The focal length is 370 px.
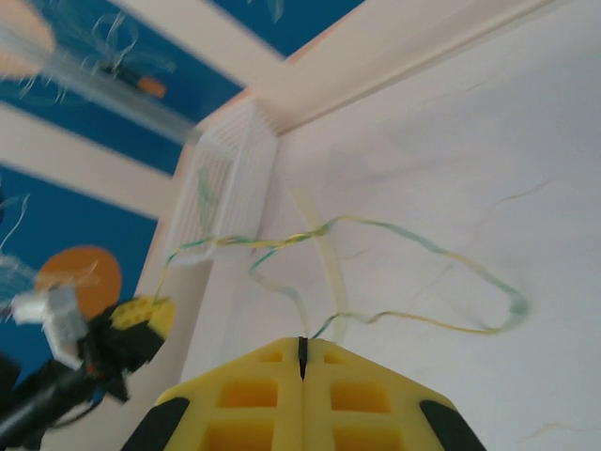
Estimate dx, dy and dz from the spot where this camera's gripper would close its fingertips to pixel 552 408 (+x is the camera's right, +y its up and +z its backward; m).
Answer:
(0.204, -0.114, -0.201)

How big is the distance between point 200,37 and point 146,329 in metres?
0.490

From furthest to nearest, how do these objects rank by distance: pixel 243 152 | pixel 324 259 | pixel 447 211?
pixel 243 152 > pixel 324 259 > pixel 447 211

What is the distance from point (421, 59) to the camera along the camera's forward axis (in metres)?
0.561

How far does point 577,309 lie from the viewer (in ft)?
1.001

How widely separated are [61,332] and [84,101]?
2.104ft

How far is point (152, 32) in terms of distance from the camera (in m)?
0.639

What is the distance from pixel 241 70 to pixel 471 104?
1.372ft

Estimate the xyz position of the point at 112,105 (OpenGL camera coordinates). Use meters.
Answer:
(-0.421, 0.271, -0.828)

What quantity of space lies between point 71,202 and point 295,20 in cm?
57.9

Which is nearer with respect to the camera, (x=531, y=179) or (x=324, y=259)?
(x=531, y=179)

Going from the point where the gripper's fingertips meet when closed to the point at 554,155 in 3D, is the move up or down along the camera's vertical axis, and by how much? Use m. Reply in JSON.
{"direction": "up", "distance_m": 0.103}

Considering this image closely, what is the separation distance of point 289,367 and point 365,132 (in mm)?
567

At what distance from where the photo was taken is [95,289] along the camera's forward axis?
0.776 meters

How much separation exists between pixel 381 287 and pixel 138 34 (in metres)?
0.600

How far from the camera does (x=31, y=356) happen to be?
695 millimetres

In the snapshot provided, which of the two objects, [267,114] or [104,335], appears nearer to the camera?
[104,335]

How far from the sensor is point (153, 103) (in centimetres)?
86.1

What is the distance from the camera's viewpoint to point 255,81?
0.707 m

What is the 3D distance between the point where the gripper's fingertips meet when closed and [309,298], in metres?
0.479

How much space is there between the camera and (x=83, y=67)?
77.5 centimetres

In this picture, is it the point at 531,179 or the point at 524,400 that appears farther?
the point at 531,179

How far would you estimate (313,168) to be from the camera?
682 millimetres

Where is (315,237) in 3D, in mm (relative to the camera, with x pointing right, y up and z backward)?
(27, -19, -606)

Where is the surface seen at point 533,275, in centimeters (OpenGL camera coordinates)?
(21.8, -4.7, -33.9)

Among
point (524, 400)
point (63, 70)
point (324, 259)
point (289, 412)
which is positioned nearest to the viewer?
point (289, 412)

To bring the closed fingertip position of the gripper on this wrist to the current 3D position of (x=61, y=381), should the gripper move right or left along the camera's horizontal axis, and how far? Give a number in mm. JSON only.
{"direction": "left", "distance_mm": 235}
